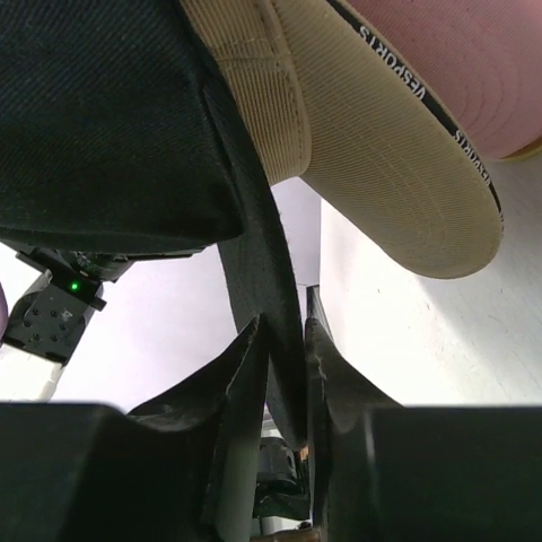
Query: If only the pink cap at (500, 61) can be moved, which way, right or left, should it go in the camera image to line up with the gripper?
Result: Left
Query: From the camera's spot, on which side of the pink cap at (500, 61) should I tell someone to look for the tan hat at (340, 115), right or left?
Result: Left
